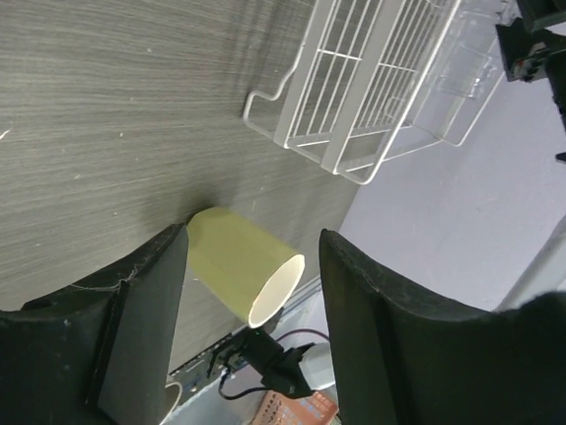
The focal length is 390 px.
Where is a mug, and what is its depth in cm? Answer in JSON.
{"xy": [243, 265], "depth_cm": 34.3}
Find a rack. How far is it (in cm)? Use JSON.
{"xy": [366, 61], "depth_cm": 28.8}
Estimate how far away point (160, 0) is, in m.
0.249
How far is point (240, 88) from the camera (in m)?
0.353
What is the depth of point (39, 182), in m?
0.248
